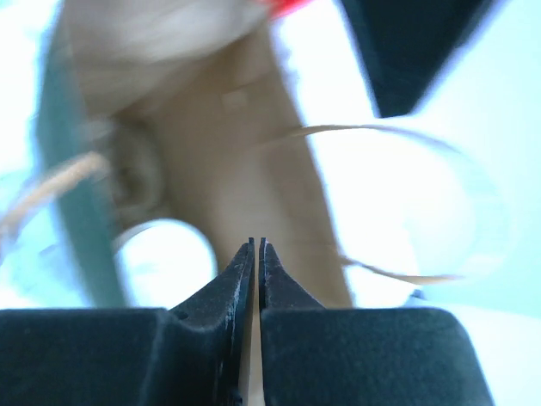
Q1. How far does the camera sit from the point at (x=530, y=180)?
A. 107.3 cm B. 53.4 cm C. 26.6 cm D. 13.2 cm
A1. B

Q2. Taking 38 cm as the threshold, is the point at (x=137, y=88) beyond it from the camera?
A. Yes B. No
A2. B

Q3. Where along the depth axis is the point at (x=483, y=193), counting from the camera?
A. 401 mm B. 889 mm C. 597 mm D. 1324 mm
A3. C

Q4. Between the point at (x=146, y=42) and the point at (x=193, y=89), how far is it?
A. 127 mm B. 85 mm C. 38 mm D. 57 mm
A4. B

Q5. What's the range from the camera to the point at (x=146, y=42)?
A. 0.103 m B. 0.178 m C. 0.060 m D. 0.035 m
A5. B

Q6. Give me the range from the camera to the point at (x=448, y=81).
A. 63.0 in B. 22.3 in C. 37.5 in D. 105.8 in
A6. B

